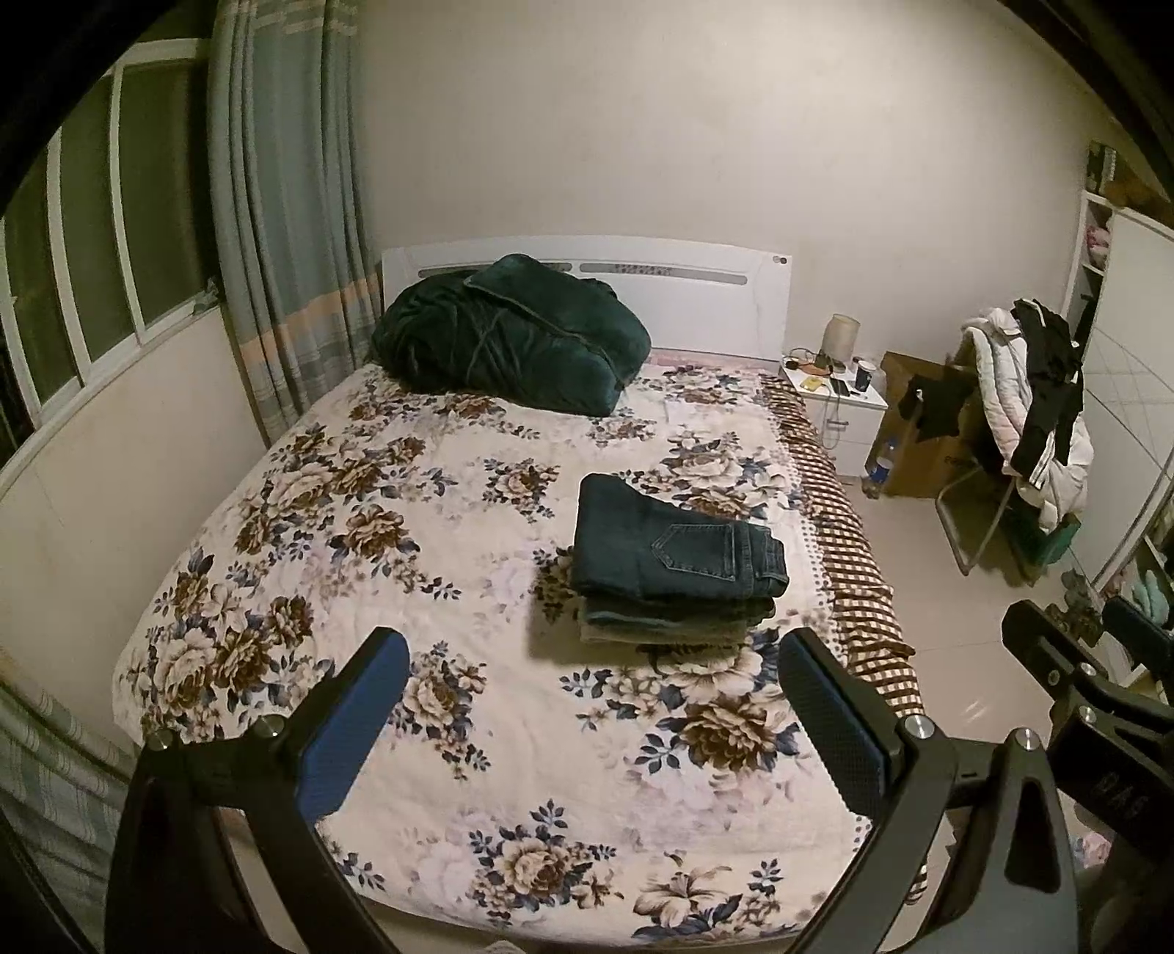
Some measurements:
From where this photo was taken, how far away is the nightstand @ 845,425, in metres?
1.677

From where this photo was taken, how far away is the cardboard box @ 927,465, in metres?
1.675

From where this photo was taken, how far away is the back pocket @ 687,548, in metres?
0.677

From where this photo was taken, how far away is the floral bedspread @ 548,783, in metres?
0.578

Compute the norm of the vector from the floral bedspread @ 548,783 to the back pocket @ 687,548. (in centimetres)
42.5

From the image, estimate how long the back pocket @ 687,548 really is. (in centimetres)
12.6

